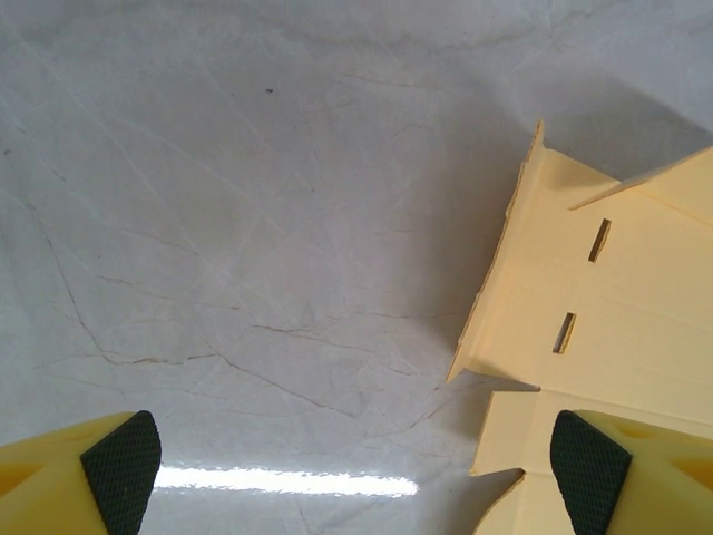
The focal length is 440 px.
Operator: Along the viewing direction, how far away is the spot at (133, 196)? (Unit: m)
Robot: 0.142
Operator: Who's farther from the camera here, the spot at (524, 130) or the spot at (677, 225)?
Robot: spot at (677, 225)
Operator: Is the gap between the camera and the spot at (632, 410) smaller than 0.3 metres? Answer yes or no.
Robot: yes
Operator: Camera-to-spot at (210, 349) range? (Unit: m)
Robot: 0.154
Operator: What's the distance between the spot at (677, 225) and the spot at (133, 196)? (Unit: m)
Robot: 0.247
